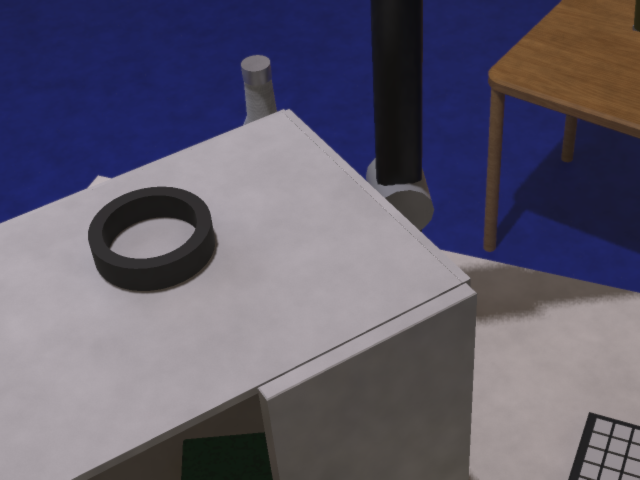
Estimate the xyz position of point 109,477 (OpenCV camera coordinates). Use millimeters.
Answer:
(-212, 239, 1054)

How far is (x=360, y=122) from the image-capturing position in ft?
8.987

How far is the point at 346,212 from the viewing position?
0.867m

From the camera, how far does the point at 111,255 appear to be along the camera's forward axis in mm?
811

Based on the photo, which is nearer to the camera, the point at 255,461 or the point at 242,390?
the point at 242,390

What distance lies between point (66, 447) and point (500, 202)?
1.871m

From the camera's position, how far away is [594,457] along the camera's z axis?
102.4cm

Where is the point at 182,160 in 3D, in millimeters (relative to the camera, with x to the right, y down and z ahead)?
(-123, -71, 935)

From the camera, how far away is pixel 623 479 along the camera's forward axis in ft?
3.291

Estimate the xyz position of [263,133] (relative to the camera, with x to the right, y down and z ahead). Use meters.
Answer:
(-0.052, -0.097, 0.956)

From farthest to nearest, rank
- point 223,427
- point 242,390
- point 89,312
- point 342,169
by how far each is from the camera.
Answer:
point 223,427, point 342,169, point 89,312, point 242,390

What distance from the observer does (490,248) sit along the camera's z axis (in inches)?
91.96

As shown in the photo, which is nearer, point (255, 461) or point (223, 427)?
point (255, 461)

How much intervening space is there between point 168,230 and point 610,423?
0.497 m

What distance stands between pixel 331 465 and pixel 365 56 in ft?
7.449

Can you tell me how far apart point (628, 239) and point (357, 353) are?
1.725 meters

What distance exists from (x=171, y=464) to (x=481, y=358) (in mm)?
354

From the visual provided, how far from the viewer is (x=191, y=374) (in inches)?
29.41

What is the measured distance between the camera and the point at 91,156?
2709 mm

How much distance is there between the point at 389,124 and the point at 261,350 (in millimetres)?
345

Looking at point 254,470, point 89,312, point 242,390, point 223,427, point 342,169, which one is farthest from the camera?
point 223,427

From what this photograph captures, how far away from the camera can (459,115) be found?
273.2 cm
